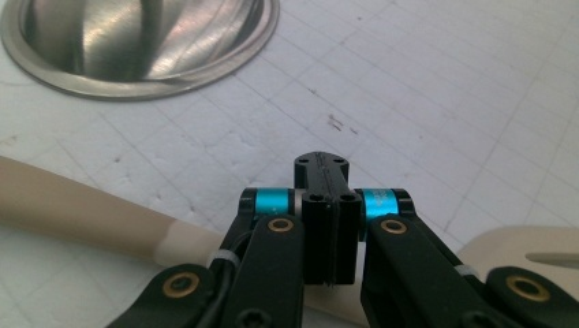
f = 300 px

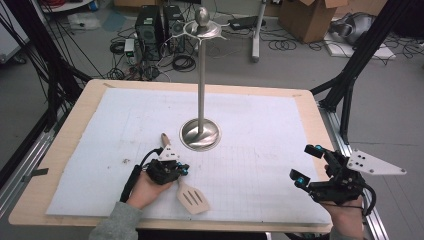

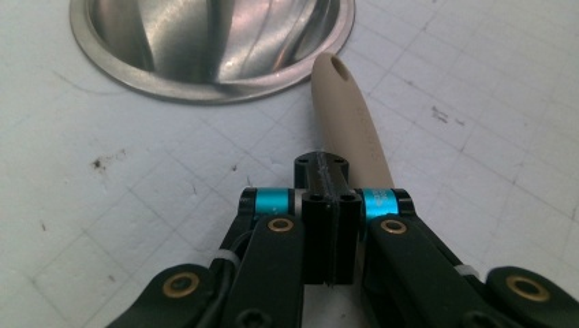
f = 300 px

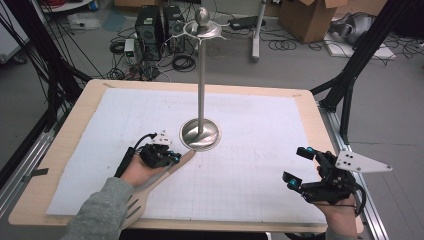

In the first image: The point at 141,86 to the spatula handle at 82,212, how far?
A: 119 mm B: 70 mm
B
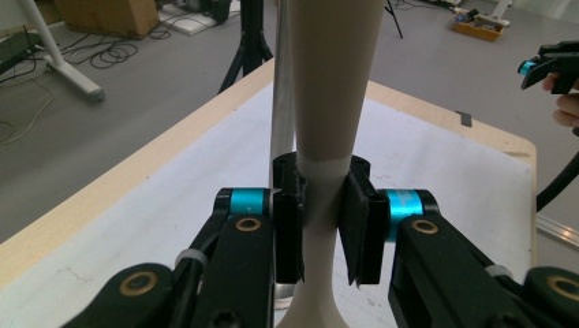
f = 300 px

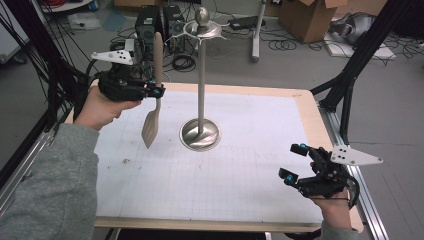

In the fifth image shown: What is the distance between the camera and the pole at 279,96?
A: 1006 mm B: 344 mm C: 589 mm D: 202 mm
D
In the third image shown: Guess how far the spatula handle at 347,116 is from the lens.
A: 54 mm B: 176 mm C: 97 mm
C
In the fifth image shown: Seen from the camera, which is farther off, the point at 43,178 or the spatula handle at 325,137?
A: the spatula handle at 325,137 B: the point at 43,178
B
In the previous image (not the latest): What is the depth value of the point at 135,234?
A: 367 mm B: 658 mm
A
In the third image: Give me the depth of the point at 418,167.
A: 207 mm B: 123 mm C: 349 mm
B
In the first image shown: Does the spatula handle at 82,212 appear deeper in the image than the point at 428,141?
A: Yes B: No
B
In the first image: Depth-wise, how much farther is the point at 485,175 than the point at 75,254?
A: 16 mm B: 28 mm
B
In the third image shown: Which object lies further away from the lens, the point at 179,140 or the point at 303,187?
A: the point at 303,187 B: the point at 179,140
B
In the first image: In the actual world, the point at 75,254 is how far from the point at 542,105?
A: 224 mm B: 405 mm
A
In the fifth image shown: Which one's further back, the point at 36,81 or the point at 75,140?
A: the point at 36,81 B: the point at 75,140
A
